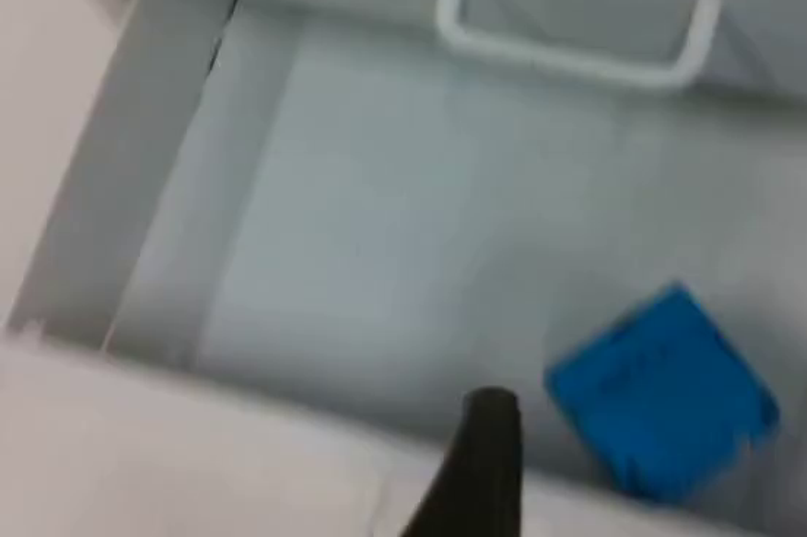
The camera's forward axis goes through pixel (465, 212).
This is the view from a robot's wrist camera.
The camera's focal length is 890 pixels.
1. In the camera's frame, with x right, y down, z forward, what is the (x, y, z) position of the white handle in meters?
[0.002, -0.047, 0.243]
